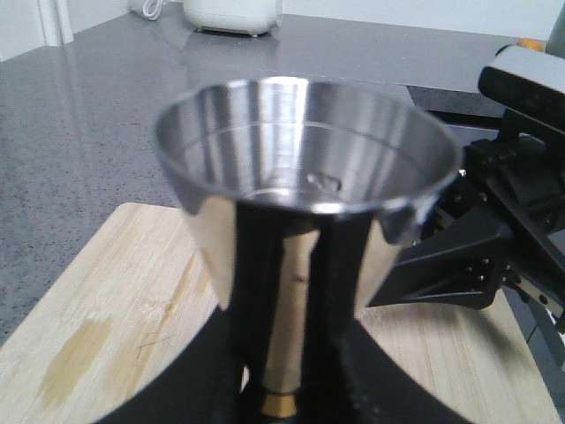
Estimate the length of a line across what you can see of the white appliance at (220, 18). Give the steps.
Physical span ≈ 20.0 cm
Opposite edges: (187, 18), (279, 18)
Span in the image = 279 - 187 = 92 px
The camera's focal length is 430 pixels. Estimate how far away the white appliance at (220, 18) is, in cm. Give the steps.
Depth = focal length * physical span / span in the image = 430 * 20.0 / 92 = 93.5 cm
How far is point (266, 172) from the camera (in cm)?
12.3
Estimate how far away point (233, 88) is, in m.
0.107
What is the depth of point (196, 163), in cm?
10.1
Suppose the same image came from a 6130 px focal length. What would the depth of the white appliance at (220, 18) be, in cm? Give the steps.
Depth = focal length * physical span / span in the image = 6130 * 20.0 / 92 = 1332.6 cm
